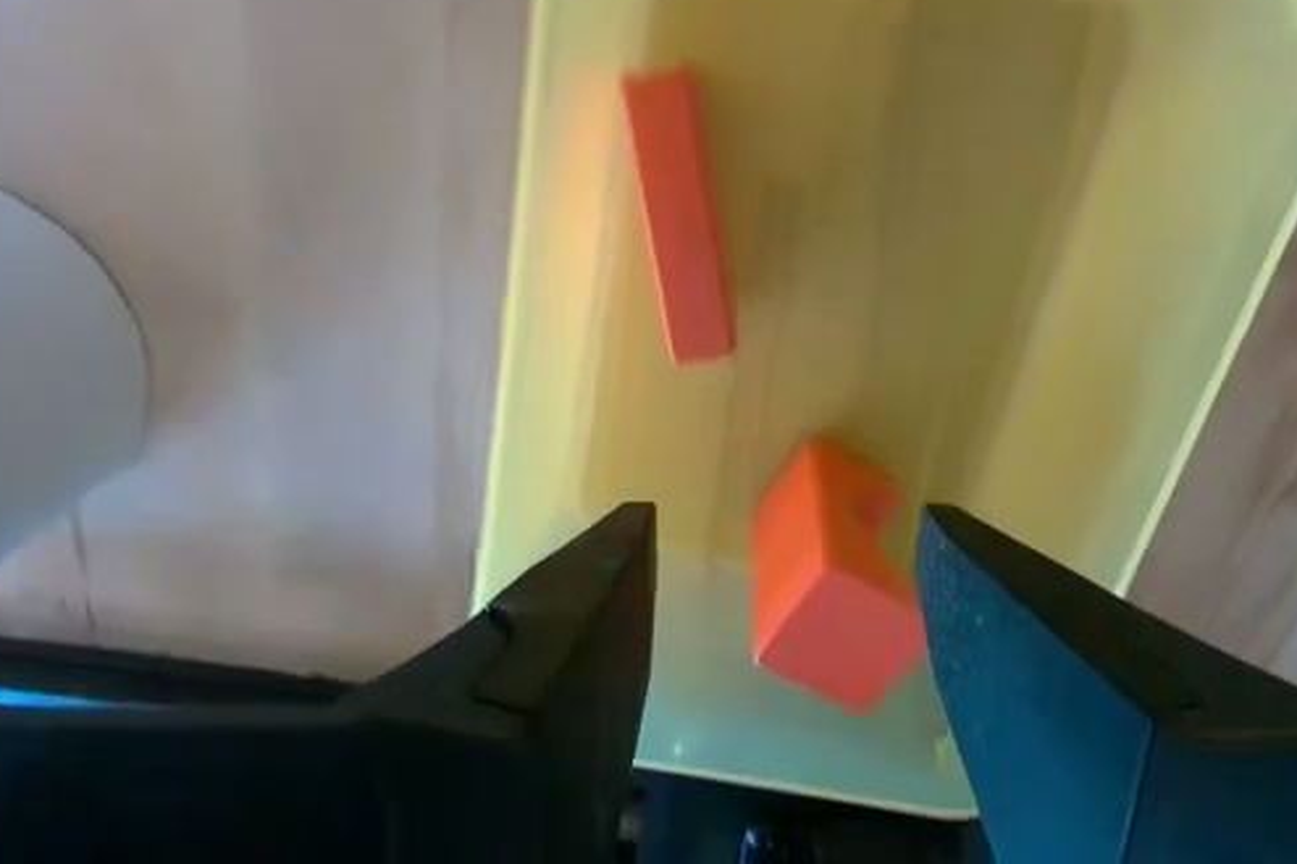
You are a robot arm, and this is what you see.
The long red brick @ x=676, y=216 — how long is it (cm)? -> Around 6.0 centimeters, longest side.
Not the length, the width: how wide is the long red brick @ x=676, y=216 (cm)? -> 1.5 centimeters or so.
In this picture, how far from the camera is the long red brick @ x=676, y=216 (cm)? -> The camera is 17.5 centimeters from the long red brick @ x=676, y=216.
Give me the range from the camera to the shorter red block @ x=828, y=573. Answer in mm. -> Looks like 173 millimeters.
